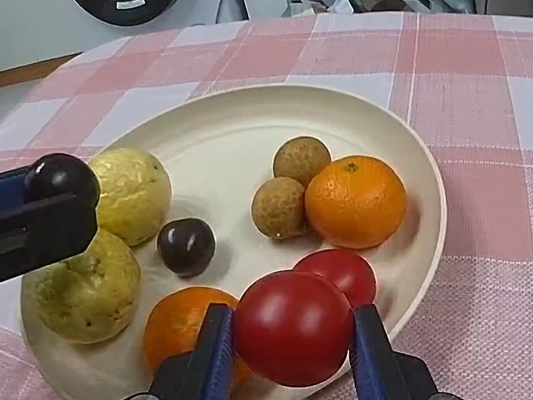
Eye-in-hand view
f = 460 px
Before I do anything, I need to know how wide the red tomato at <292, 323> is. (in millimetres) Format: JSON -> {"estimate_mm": 30}
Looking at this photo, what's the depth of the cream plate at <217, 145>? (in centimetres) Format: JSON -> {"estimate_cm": 25.8}
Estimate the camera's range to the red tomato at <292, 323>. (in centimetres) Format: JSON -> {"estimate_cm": 10.7}
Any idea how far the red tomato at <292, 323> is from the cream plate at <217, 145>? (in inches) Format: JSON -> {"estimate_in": 6.7}
